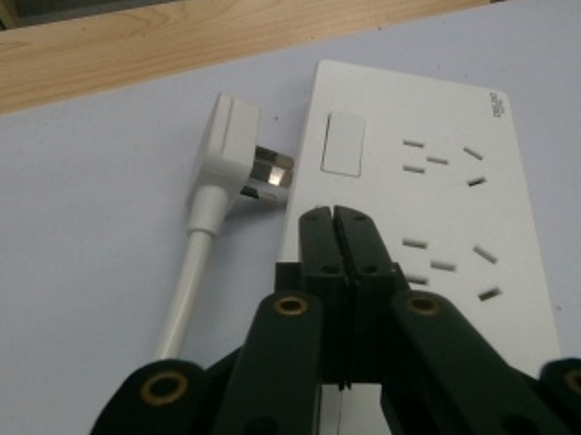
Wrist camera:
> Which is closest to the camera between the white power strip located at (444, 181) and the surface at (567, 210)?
white power strip located at (444, 181)
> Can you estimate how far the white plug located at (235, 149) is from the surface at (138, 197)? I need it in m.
0.05
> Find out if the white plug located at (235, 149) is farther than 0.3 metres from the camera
nope
